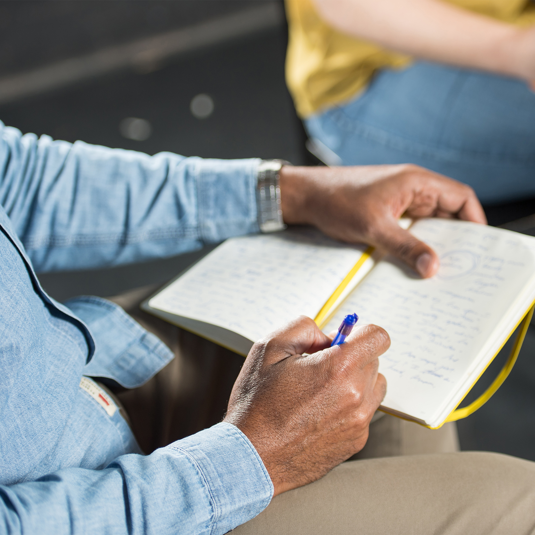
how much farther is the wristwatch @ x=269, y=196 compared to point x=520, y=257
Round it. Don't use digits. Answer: Four inches.
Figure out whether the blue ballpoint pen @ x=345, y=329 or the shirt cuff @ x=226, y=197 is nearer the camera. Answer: The blue ballpoint pen.
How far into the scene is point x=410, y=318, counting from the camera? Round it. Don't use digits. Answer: Twenty-three inches.
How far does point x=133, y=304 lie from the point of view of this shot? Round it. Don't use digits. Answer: Twenty-seven inches.
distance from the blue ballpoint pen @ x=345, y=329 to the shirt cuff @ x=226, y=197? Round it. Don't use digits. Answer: Eight inches.
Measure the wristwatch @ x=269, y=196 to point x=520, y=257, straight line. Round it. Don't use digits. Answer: Nine inches.
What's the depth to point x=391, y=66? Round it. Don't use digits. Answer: Thirty-three inches.
